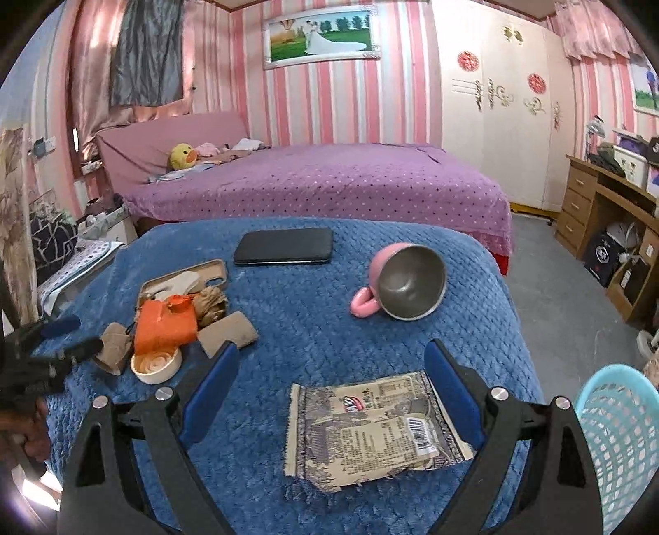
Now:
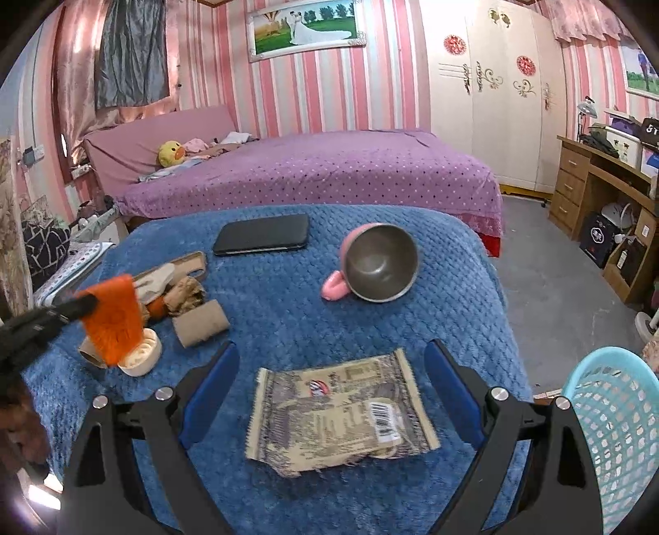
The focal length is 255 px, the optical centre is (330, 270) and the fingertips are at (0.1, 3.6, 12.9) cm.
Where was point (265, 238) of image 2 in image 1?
[288, 251]
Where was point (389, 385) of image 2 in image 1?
[421, 401]
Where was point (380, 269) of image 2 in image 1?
[405, 287]
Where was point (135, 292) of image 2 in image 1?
[154, 298]
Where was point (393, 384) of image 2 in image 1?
[426, 399]
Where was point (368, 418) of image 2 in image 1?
[407, 433]
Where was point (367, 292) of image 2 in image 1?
[396, 310]
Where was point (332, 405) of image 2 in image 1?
[369, 421]
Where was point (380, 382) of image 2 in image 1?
[412, 398]
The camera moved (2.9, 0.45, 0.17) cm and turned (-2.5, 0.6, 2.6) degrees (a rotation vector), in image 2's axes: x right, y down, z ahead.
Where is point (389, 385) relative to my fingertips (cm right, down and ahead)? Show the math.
Same point in image 1: (421, 401)
Lens distortion: too large to triangulate
Depth by eye ≈ 17.0 cm
Right of the camera ≈ 4.3 cm
Down from the camera ≈ 8.5 cm
From the fingertips = (right, down, depth) - fingertips = (4.3, 8.5, 17.0) - (0.1, 3.6, 12.9) = (4.2, 4.9, 4.1) cm
Is that point where the fingertips would close? no
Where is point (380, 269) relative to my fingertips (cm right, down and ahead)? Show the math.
Same point in image 1: (405, 287)
Lens distortion: too large to triangulate
Depth by eye ≈ 27.8 cm
Right of the camera = (x - centre x) * depth / focal length = (380 - 330) * 27.8 / 255 = 5.5 cm
Down from the camera = (y - centre y) * depth / focal length = (269 - 270) * 27.8 / 255 = -0.1 cm
From the fingertips = (right, down, depth) - fingertips = (5.5, -0.1, 27.8) - (0.1, 3.6, 12.9) = (5.4, -3.7, 14.9) cm
Is that point where the fingertips would close? no
